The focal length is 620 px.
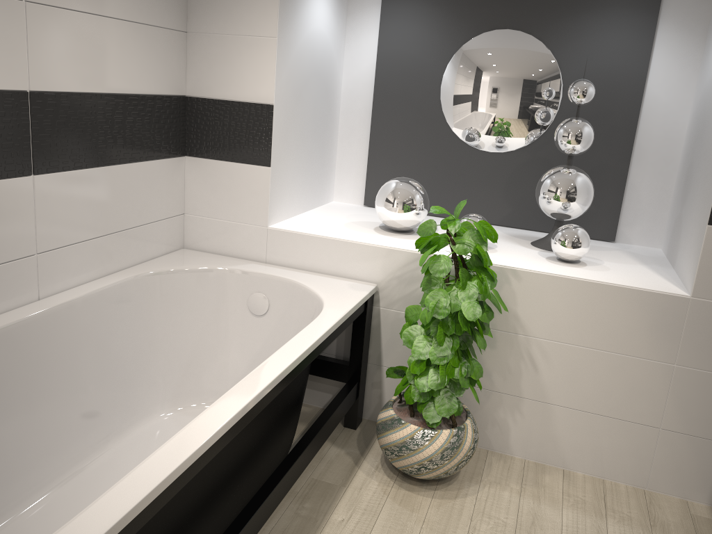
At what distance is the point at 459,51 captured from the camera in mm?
3201

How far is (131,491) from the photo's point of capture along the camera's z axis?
1251mm

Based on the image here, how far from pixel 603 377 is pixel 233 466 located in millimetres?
1522

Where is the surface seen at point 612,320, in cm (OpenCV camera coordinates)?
(102, 29, 245)

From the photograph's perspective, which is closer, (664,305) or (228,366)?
(664,305)

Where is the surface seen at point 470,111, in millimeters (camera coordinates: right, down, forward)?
(597, -706, 3218)

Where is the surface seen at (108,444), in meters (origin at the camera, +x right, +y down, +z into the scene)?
(-0.98, 0.79, 2.45)

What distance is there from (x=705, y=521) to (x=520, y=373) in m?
0.87

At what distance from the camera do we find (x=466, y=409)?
2.53 m

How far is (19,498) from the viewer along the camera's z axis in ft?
6.75

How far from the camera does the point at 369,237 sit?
111 inches

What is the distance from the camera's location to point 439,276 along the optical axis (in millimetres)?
2245

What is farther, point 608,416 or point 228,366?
point 228,366

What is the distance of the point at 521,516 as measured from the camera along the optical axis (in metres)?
2.32

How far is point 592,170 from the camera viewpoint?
312cm

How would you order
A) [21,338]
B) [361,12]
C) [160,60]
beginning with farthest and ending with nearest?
1. [361,12]
2. [160,60]
3. [21,338]

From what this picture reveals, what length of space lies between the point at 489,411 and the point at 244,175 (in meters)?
1.53

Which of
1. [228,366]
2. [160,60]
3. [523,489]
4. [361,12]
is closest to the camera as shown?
[523,489]

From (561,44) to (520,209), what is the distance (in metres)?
0.85

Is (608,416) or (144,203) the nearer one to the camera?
(608,416)

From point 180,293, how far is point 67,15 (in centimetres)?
119

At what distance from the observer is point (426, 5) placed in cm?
322

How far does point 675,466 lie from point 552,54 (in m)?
1.96
